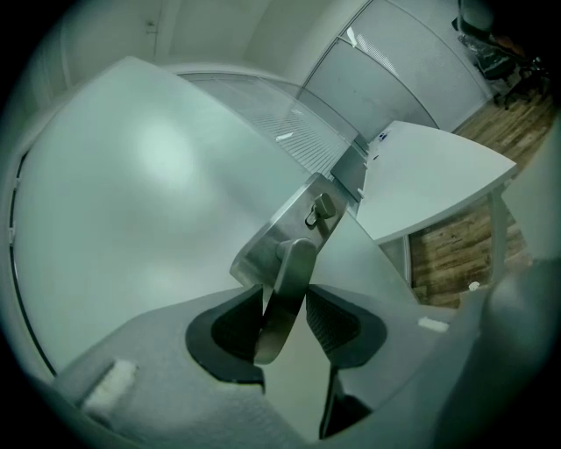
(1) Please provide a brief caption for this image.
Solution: Robotic gripper at a door handle
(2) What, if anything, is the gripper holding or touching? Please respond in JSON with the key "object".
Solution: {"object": "metal door handle"}
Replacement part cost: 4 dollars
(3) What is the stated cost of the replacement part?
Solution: 4 dollars
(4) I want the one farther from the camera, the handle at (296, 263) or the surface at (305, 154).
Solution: The surface at (305, 154)
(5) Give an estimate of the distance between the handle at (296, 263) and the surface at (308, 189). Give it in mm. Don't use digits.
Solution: Eighty-four millimetres
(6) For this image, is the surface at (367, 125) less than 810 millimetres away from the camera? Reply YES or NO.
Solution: NO
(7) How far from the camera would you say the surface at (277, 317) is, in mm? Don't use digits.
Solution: Eighty-two millimetres
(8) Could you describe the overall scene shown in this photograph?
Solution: A wide-angle, fisheye view shows a gripper with dark fingertips positioned at a metal lever on a pale, smooth door. Beyond the door is a room with a white table, a wood-look floor and a dark chair in the far corner. The image has a slight greenish tint and dark, rounded corners.
